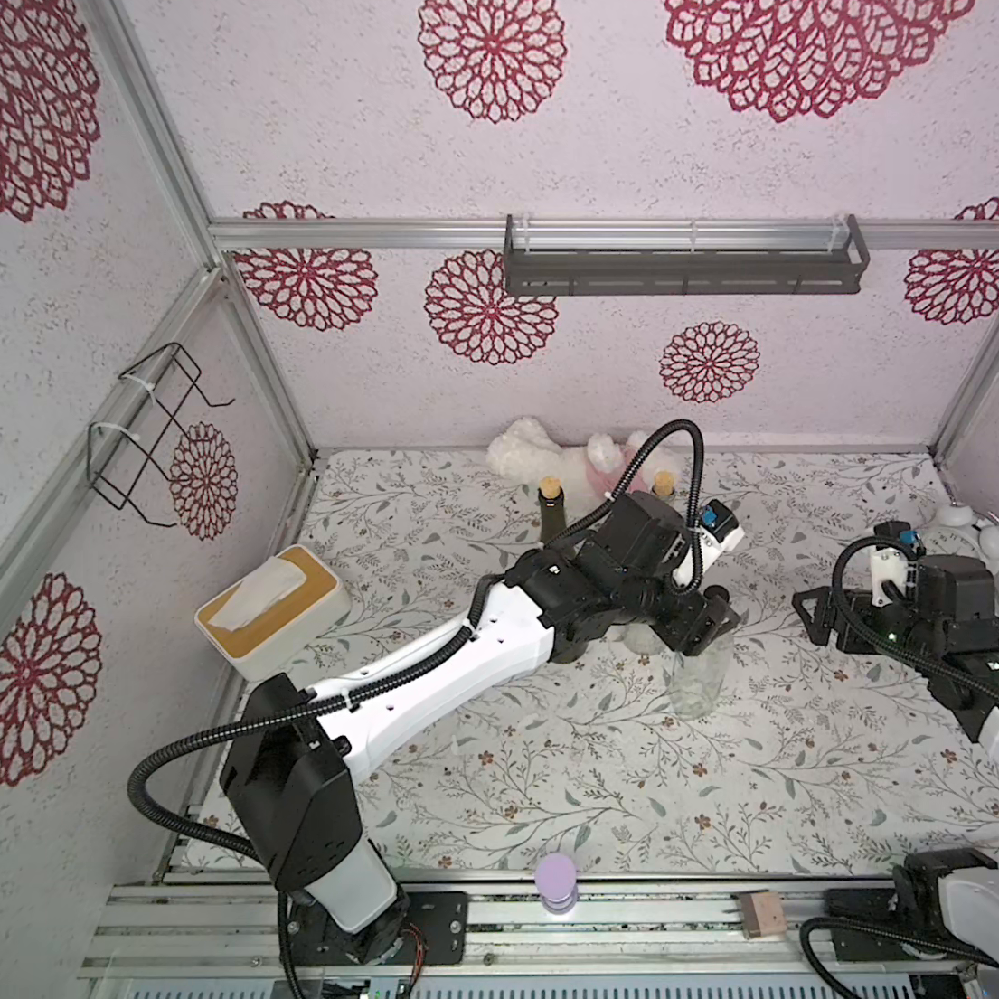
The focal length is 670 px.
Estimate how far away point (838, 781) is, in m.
0.86
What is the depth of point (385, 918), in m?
0.65
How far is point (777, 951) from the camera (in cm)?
75.1
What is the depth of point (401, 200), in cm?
92.3
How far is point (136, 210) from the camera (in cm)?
83.2
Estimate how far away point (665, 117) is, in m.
0.84
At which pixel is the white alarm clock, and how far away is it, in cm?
(984, 538), 96.3 cm
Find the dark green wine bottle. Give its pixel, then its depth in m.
(552, 508), 0.744 m
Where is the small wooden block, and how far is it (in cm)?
(761, 915), 74.3 cm
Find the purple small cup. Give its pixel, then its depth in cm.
(557, 874), 70.6 cm
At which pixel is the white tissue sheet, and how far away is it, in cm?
(268, 582), 98.9 cm
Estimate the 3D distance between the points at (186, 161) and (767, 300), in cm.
83.4
